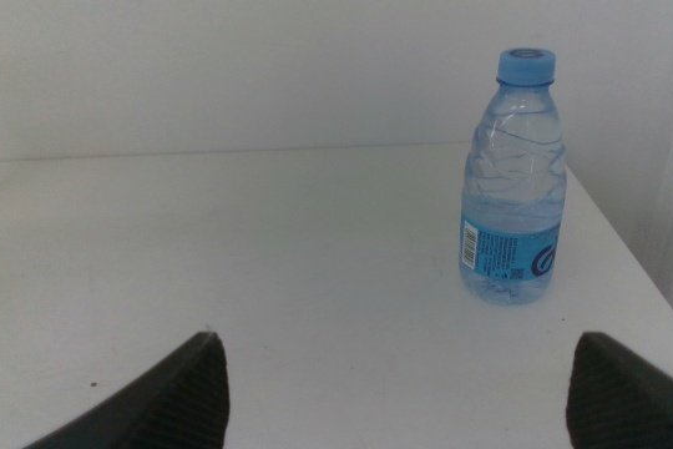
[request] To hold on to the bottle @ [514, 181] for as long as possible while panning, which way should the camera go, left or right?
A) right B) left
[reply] A
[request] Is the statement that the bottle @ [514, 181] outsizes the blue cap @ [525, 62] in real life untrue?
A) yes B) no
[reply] B
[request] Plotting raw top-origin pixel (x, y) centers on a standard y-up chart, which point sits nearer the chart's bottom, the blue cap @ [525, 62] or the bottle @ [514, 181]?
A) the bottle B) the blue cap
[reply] B
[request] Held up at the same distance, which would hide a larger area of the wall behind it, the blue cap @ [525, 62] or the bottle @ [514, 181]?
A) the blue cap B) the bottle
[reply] B
